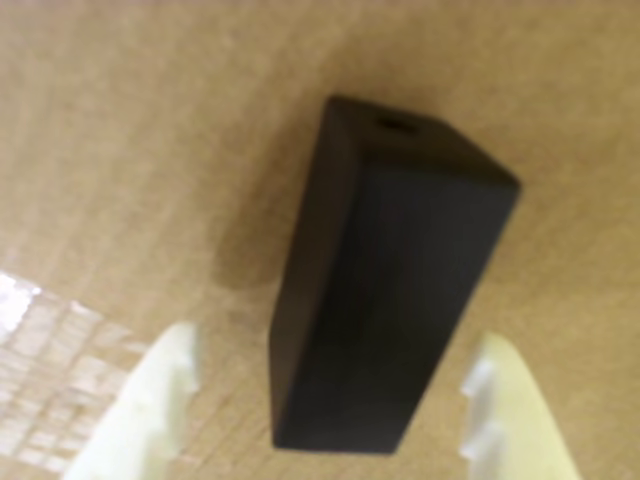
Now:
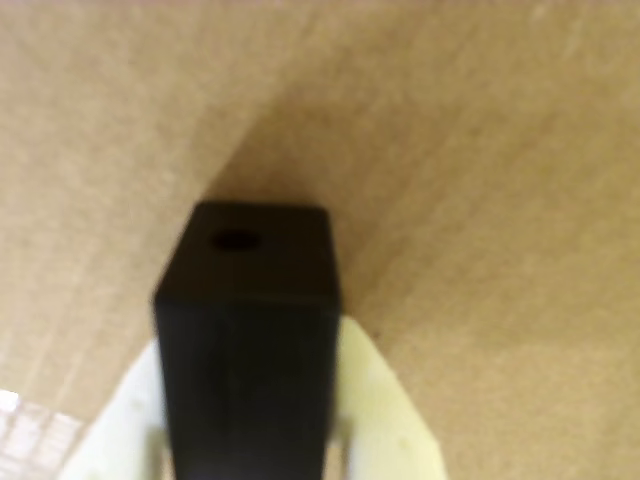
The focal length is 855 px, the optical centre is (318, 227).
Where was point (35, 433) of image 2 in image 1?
[48, 327]
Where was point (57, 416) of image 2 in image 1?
[74, 308]
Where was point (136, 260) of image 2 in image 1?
[182, 133]
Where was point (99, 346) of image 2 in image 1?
[130, 230]
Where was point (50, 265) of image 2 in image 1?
[90, 133]
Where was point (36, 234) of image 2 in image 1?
[79, 96]
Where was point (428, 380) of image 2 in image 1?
hidden
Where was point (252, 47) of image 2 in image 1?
out of view
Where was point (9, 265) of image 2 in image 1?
[46, 130]
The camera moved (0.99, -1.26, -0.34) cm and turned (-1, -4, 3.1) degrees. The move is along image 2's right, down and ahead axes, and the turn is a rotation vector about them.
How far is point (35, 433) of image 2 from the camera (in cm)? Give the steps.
Match in image 1: (48, 327)
Lens distortion: small
With the camera's turn undone = (48, 327) rotated by (1, 4, -3.1) degrees = (118, 323)
Disparity in y = 323 - 433 = -110 px
Pixels from centre = 323 - 227 = 96 px
Depth = (focal length * move down - pixels from centre * move ahead) / disparity = (855 * (-1.26) - 96 * (-0.34)) / (-110) = (-1077.3 - (-32.64)) / (-110) = -1044.66 / (-110) = 9.5 cm
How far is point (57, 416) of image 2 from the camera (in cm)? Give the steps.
Match in image 1: (74, 308)
Lens distortion: small
With the camera's turn undone = (74, 308) rotated by (1, 4, -3.1) degrees = (142, 303)
Disparity in y = 303 - 416 = -113 px
Pixels from centre = 303 - 227 = 76 px
Depth = (focal length * move down - pixels from centre * move ahead) / disparity = (855 * (-1.26) - 76 * (-0.34)) / (-113) = (-1077.3 - (-25.84)) / (-113) = -1051.46 / (-113) = 9.3 cm
